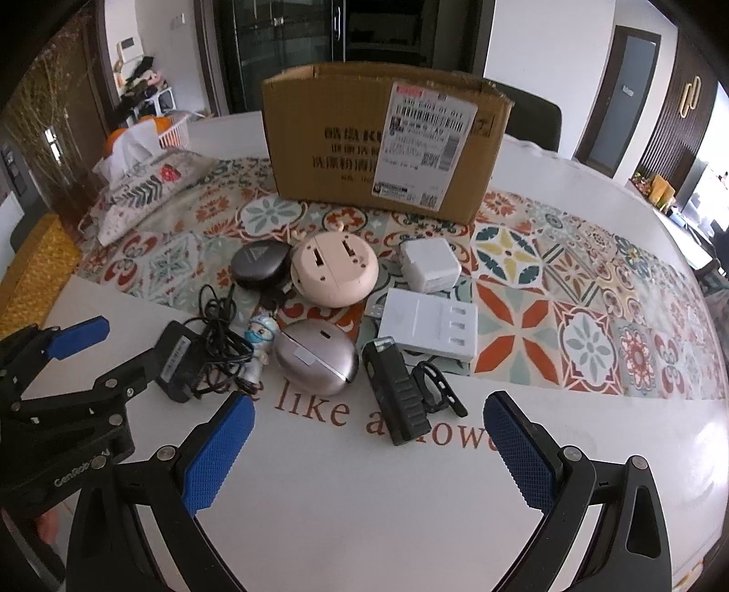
> Can u tell how long the white adapter near column 426, row 323 is
Use cm. No need to be exact. Return JSON.
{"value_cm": 8}
> Which has the lower depth value, the white cube charger near column 431, row 268 or the small plastic figurine? Return JSON.
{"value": "small plastic figurine"}
> Would you say the pale pink round gadget is wider than 10 cm? Return JSON.
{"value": false}
